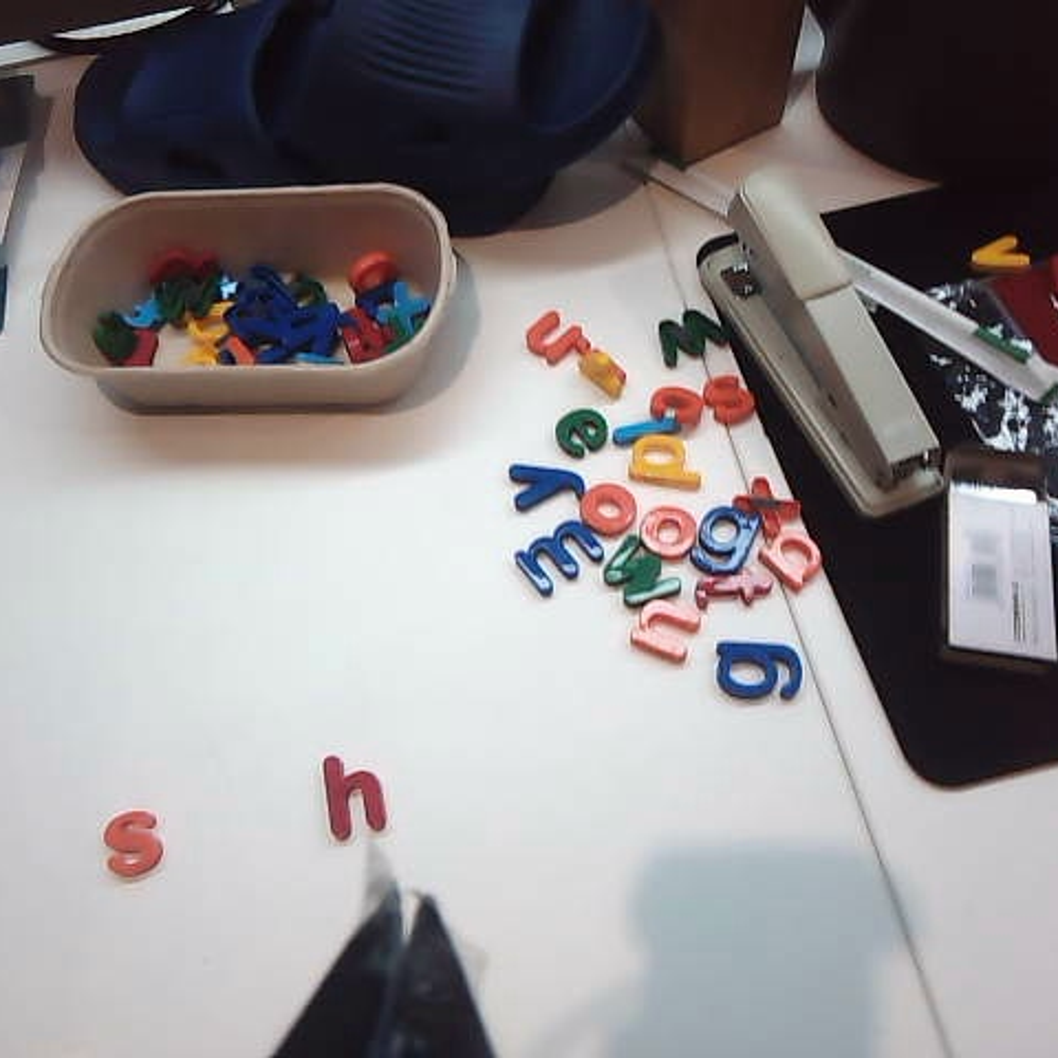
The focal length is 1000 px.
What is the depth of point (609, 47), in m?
0.47
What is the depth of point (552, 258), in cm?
51.6
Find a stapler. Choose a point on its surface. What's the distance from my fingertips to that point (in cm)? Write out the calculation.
Where the fingertips would meet: pixel (404, 916), depth ≈ 9.6 cm
Stapler: pixel (781, 287), depth ≈ 43.2 cm
Ahead = object depth − fingertip depth = 43.2 − 9.6 = 33.6 cm
Right of the fingertips ≈ 13.1 cm
Down from the fingertips ≈ -14.0 cm
Straight-line distance = √(ahead² + right² + down²) = √(33.6² + 13.1² + (-14.0)²) = 38.7 cm
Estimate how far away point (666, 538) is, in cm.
42.9
